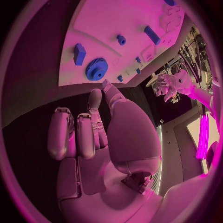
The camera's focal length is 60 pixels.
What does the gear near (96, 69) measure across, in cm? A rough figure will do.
approximately 6 centimetres
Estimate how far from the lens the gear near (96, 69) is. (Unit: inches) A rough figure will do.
approximately 5 inches
